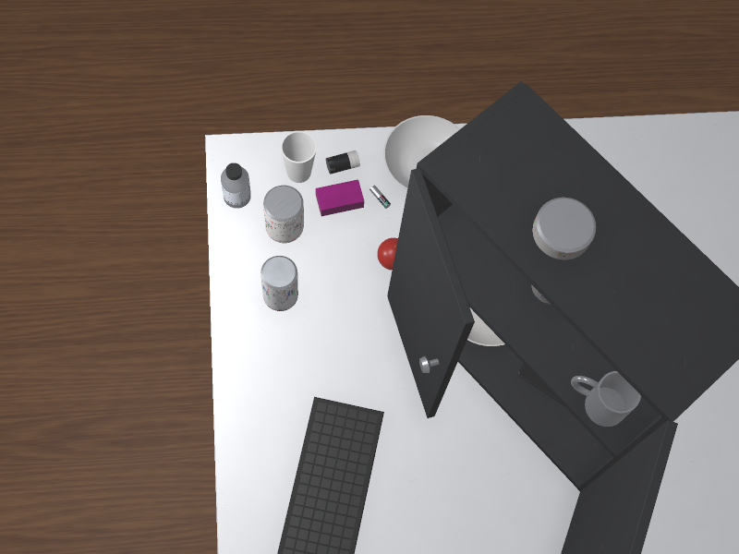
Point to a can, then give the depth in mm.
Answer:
[563, 228], 1587 mm

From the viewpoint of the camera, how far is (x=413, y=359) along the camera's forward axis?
2045mm

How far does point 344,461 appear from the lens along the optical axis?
6.602 ft

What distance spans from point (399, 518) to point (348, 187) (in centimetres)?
63.6

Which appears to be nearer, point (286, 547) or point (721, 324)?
point (721, 324)

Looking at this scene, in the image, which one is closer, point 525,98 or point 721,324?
point 721,324

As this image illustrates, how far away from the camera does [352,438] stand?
79.97 inches

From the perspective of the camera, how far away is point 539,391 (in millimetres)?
2081

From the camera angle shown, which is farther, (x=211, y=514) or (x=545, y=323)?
(x=211, y=514)

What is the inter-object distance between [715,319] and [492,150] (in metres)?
0.398

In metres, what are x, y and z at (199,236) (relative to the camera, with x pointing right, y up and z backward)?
(-0.465, 0.110, -3.096)

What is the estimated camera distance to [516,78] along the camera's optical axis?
3.328 meters

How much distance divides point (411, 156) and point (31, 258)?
1.285m

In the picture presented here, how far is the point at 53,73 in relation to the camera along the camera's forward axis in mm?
3255

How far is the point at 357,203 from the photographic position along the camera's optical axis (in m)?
2.186

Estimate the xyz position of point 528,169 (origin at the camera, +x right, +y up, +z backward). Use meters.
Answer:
(0.233, 0.157, -1.657)

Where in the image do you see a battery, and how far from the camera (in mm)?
[343,162], 2210 mm

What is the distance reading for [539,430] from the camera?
2054mm

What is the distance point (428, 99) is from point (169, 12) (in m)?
0.809
